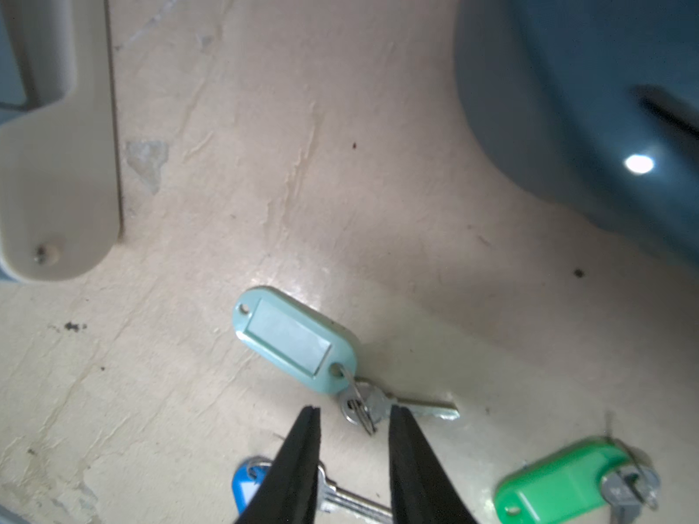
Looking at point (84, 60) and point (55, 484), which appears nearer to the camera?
point (84, 60)

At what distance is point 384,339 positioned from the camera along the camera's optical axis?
104mm

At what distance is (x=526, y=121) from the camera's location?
83mm

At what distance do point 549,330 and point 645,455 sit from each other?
0.055 meters

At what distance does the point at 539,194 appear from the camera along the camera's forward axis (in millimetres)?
89

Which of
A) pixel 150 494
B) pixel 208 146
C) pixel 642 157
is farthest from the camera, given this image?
pixel 150 494

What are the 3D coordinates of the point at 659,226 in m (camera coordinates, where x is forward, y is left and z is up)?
(0.083, -0.089, 0.009)

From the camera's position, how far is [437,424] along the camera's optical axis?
108 mm

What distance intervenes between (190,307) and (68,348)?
59mm

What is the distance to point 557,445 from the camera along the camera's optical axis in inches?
4.07

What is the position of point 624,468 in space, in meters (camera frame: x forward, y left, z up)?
(0.099, -0.093, -0.066)

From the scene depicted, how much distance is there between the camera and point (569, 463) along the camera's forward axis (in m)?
0.102

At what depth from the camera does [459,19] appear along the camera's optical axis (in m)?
0.084

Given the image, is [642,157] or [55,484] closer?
[642,157]

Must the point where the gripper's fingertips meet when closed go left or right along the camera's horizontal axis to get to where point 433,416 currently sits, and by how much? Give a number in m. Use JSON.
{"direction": "right", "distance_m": 0.029}

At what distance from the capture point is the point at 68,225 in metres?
0.089

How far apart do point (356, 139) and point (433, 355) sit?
7.3 centimetres

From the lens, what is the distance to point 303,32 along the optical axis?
0.090 metres

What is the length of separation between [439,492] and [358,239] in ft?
0.217

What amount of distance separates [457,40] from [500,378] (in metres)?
0.101

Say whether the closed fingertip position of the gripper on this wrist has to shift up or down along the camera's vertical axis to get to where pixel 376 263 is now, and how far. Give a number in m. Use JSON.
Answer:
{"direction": "up", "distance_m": 0.050}

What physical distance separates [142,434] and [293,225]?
107 millimetres

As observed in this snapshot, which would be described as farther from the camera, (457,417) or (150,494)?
(150,494)

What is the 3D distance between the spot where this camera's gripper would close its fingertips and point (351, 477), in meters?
0.036

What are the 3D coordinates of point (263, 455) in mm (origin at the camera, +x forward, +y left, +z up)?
(120, 35, -73)

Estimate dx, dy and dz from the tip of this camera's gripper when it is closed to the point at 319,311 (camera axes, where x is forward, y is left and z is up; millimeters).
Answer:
(10, 13, 33)

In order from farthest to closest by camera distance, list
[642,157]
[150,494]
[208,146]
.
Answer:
[150,494], [208,146], [642,157]
